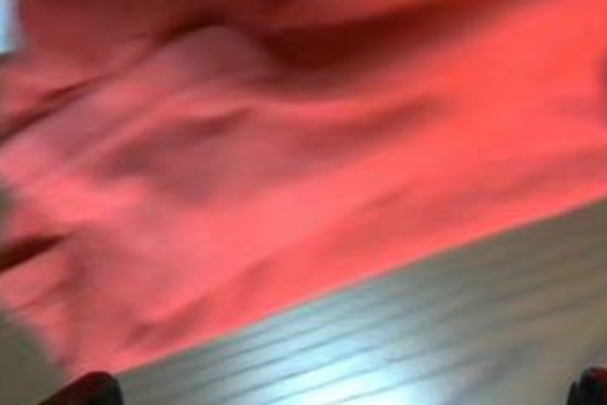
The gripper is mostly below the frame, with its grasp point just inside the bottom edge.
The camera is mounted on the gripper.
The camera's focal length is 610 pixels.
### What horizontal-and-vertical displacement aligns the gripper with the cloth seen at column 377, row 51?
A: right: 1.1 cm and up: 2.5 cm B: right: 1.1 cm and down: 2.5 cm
A

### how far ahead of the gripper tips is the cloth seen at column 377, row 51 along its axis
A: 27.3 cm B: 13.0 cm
B

